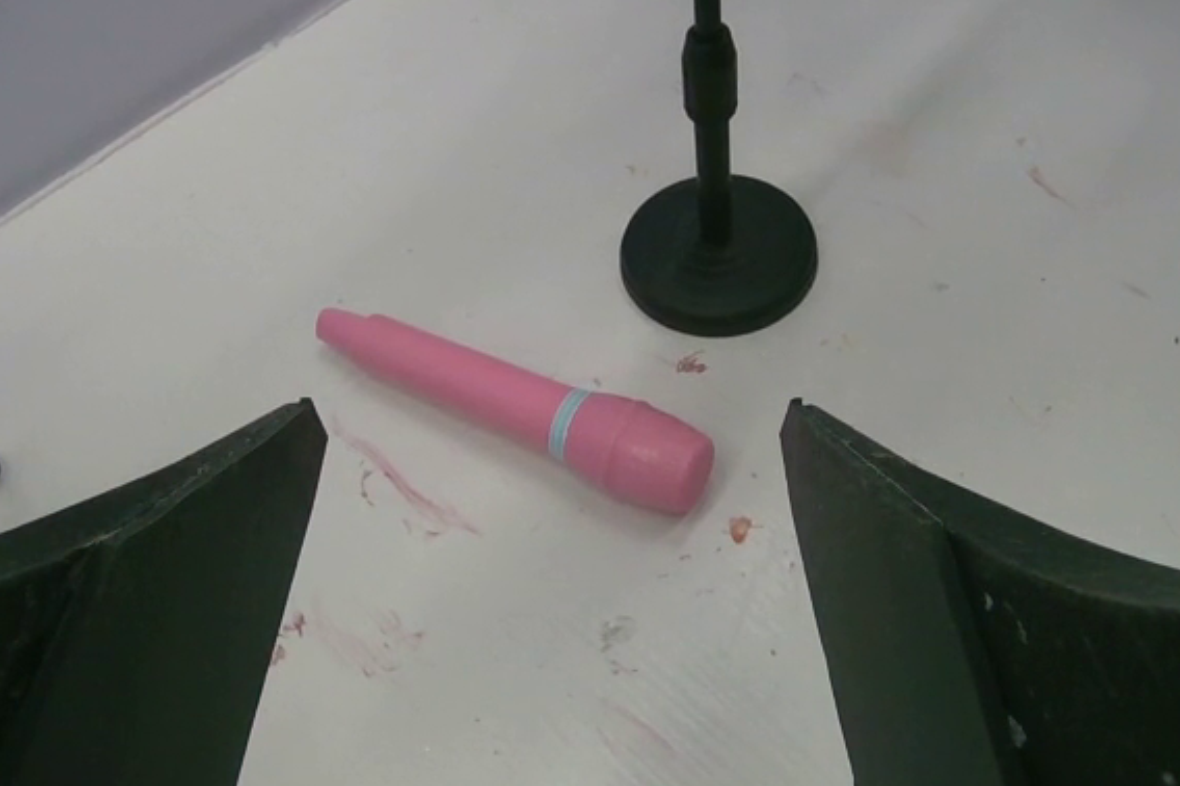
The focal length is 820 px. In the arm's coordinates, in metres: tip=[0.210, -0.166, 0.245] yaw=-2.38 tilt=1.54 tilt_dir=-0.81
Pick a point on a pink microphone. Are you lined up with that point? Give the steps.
Pink microphone: pixel (632, 450)
Going straight down, the gripper lands at: (667, 718)
Offset right in the picture ≈ -0.005 m
Offset up in the picture ≈ 0.100 m
Picture right, in the arm's axes = (cos(yaw), sin(yaw)) = (cos(-2.38), sin(-2.38)) = (-0.724, -0.690)
Picture up, in the arm's axes = (-sin(yaw), cos(yaw)) = (0.690, -0.724)
Move = offset right × picture right + offset up × picture up = -0.005 × (-0.724, -0.690) + 0.100 × (0.690, -0.724) = (0.073, -0.069) m
Target = tip + move = (0.210, -0.166) + (0.073, -0.069) = (0.283, -0.235) m
Length of the move = √(0.073² + (-0.069)²) = 0.100 m
Lined up (within 0.02 m)? 0.100 ≥ 0.02, so no
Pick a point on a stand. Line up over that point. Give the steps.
Stand: pixel (719, 256)
Going straight down, the gripper lands at: (667, 718)
Offset right in the picture ≈ 0.046 m
Offset up in the picture ≈ 0.226 m
Picture right, in the arm's axes = (cos(yaw), sin(yaw)) = (cos(-2.38), sin(-2.38)) = (-0.724, -0.690)
Picture up, in the arm's axes = (-sin(yaw), cos(yaw)) = (0.690, -0.724)
Move = offset right × picture right + offset up × picture up = 0.046 × (-0.724, -0.690) + 0.226 × (0.690, -0.724) = (0.123, -0.195) m
Target = tip + move = (0.210, -0.166) + (0.123, -0.195) = (0.333, -0.361) m
Length of the move = √(0.123² + (-0.195)²) = 0.231 m
Lined up before the move (within 0.02 m)? 0.231 ≥ 0.02, so no
